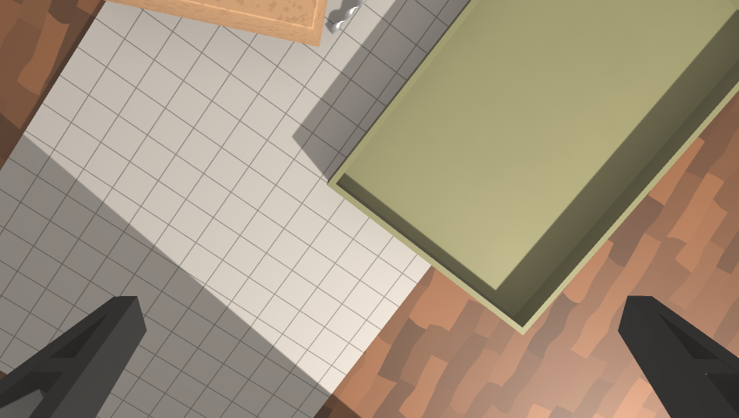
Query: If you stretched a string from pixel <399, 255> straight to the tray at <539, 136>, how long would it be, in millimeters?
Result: The direct distance between pixel <399, 255> and the tray at <539, 136> works out to 120 millimeters.
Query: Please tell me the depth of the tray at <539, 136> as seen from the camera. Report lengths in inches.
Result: In this image, the depth of the tray at <539, 136> is roughly 12.8 inches.
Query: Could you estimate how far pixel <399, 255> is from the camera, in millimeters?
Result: The range from the camera to pixel <399, 255> is 339 millimeters.
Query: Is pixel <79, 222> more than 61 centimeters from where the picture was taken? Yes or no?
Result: no
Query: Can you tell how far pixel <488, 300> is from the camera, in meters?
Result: The estimated depth of pixel <488, 300> from the camera is 0.329 meters.
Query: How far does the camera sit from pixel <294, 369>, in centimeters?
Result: The camera sees pixel <294, 369> at a depth of 35.0 centimeters.
